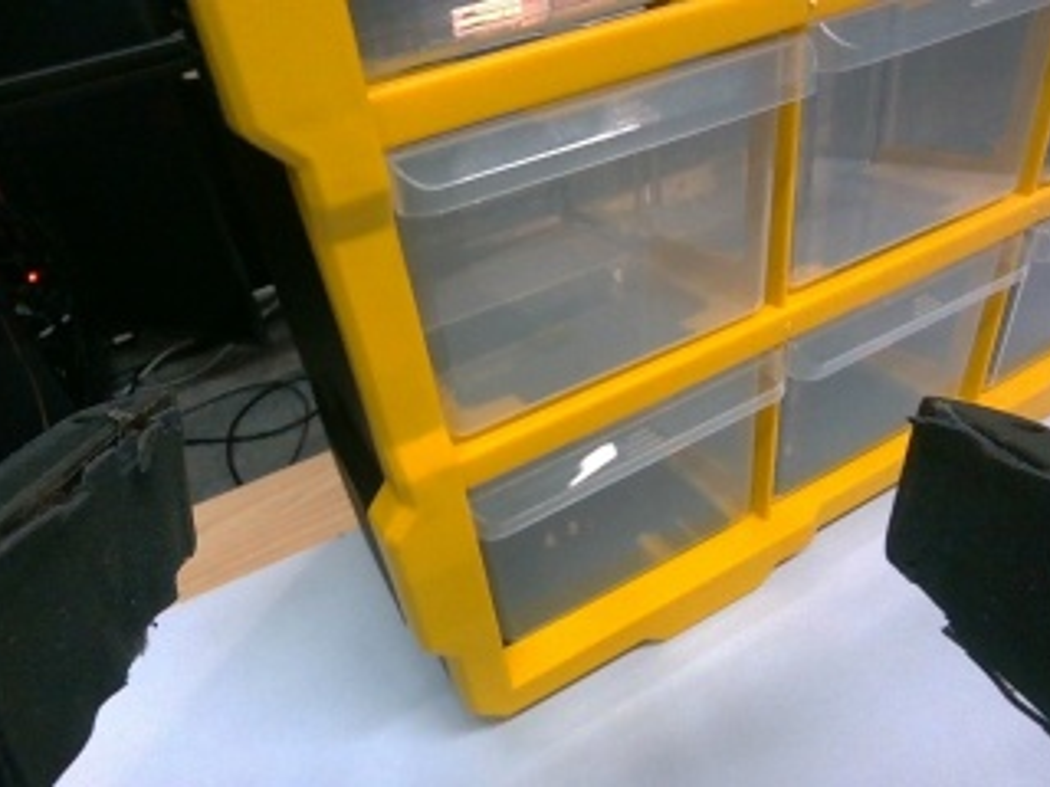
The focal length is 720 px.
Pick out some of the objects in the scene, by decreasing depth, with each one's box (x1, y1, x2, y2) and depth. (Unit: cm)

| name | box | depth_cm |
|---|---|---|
| clear plastic drawer | [774, 246, 1024, 495] | 27.3 |
| clear plastic drawer | [469, 354, 781, 639] | 23.8 |
| clear plastic drawer | [390, 39, 807, 433] | 18.2 |

